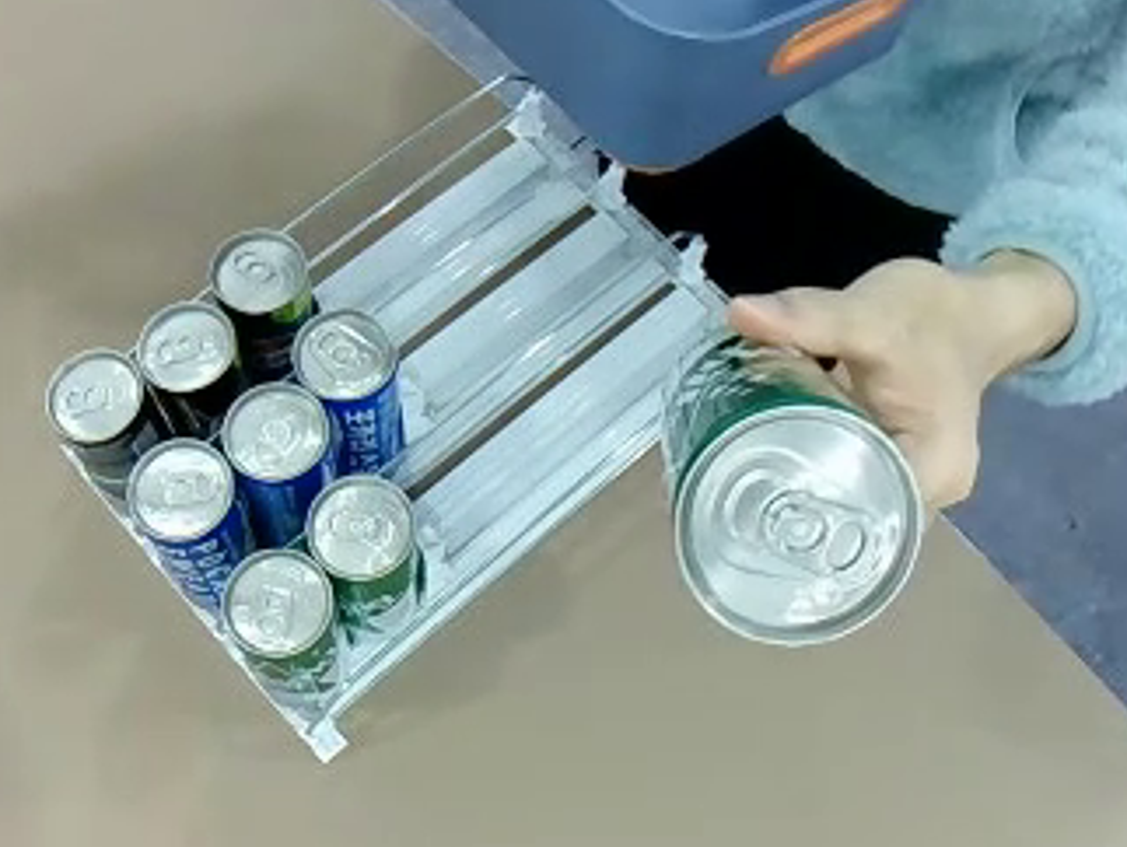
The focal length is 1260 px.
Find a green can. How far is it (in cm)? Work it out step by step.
Pixel: (362, 519)
Edges: (327, 570), (413, 531)
Apparent size = √((413 - 327)² + (570 - 531)²) = 94 px
True size ≈ 4.4 cm
Depth = focal length · true size / apparent size = 1260 · 4.4 / 94 = 59.0 cm
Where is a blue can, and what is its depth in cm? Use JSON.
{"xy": [344, 355], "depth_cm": 61.2}
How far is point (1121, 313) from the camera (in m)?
0.466
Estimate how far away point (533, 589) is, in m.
0.728
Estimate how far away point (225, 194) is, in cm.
79.2
